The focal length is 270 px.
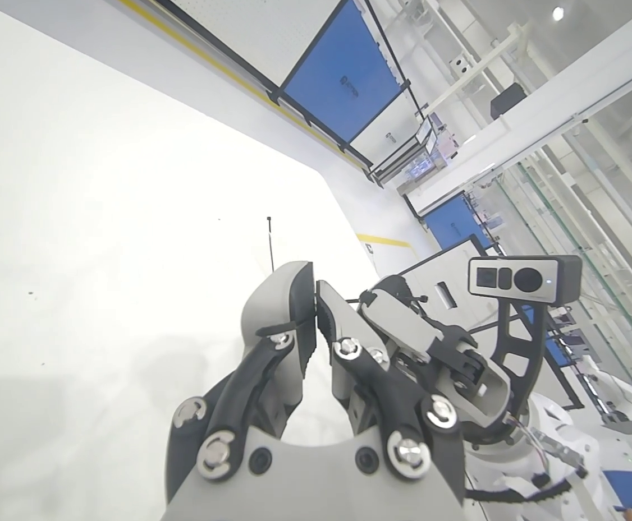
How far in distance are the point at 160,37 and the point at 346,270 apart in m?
2.01

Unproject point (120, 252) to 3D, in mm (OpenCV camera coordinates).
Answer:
(-176, -7, 227)

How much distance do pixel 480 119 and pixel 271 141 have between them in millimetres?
4076

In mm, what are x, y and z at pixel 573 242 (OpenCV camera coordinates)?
(4084, -281, 3971)

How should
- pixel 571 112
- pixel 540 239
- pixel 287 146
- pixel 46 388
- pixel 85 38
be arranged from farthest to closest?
pixel 540 239, pixel 571 112, pixel 287 146, pixel 85 38, pixel 46 388

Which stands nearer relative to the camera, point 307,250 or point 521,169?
point 307,250

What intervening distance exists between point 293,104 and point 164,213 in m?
2.65

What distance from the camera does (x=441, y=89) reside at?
4.54 meters

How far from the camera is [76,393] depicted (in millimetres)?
157

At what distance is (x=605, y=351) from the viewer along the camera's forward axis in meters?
3.57

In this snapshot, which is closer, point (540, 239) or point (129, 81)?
point (129, 81)

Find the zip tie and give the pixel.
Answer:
(283, 327)

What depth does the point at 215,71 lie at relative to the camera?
6.246 feet

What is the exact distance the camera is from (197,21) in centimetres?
176.5

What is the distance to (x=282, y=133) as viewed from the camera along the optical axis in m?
2.21

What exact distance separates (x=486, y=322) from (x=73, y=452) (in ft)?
3.89

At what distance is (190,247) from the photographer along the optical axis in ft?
0.93

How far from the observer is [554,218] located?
4107mm
